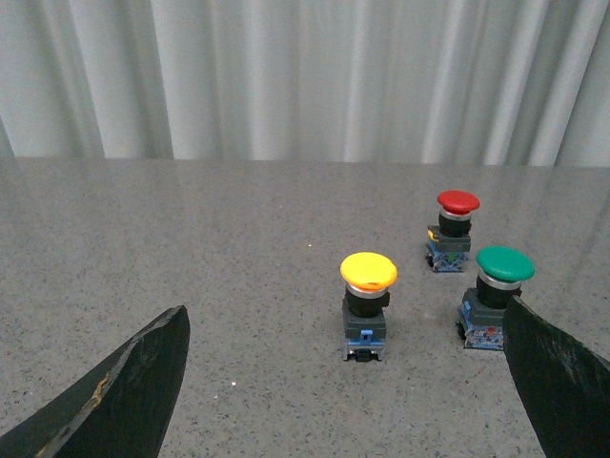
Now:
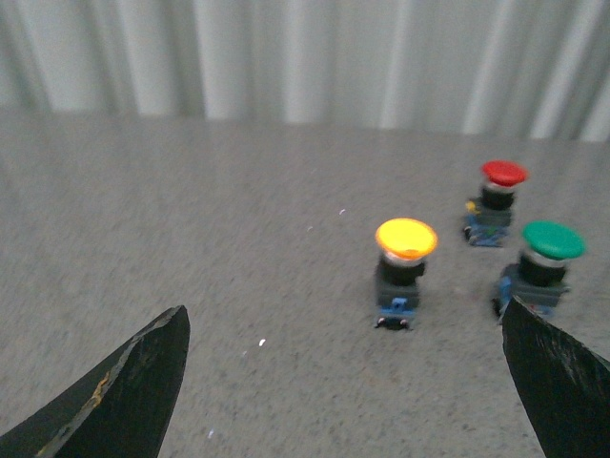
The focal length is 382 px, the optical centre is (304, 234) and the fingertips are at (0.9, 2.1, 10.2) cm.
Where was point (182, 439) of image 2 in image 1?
out of view
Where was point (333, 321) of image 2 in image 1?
[303, 357]
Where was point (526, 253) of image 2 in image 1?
[483, 278]
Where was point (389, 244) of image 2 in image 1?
[352, 278]
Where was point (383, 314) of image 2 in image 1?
[352, 347]
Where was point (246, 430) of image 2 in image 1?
out of view
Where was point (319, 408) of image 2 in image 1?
[293, 449]
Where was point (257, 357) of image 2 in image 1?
[229, 400]
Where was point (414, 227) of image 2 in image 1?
[374, 260]
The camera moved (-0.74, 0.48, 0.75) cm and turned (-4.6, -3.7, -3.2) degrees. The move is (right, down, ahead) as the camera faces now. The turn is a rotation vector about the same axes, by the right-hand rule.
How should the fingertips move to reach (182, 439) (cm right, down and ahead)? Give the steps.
In image 1: out of view, so can't triangulate
Depth by eye ≈ 20.9 cm
Right of the camera ≈ -6.8 cm
Down from the camera ≈ 11.3 cm
Offset = (right, down, depth) - fingertips = (-6.8, 11.3, 20.9) - (0.9, 2.1, 10.2) = (-7.7, 9.2, 10.7) cm
Between the fingers? no
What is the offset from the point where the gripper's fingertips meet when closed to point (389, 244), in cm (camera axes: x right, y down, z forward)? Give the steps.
In image 1: (352, 278)
Lens distortion: small
With the camera's turn undone = (352, 278) rotated by (4.6, 3.7, 3.2) degrees = (375, 251)
Disparity in x = 375 - 389 = -14 px
Pixels from centre = 375 - 304 = 71 px
Depth = (focal length · move right - pixels from centre · move ahead) / disparity = (382 · (-0.74) - 71 · 0.75) / (-14) = (-282.68 - 53.25) / (-14) = -335.93 / (-14) = 24.0 cm
Right of the camera = (x - centre x) · depth / focal length = (389 - 304) · 24.0 / 382 = 5.3 cm
Down from the camera = (y - centre y) · depth / focal length = (244 - 234) · 24.0 / 382 = 0.6 cm
Offset = (right, down, depth) - fingertips = (5.3, 0.6, 24.0) - (0.9, 2.1, 10.2) = (4.4, -1.5, 13.8) cm
Between the fingers? no
